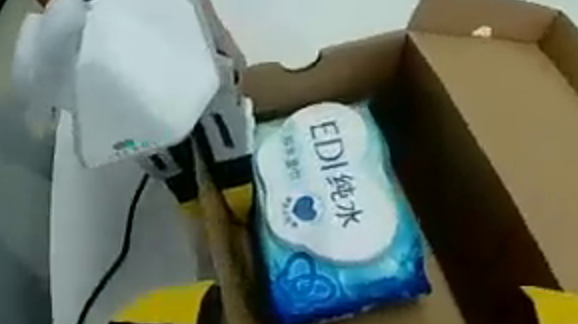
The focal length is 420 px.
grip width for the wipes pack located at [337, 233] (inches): 3.5
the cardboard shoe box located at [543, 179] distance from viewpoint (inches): 8.8
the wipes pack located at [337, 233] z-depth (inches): 8.7
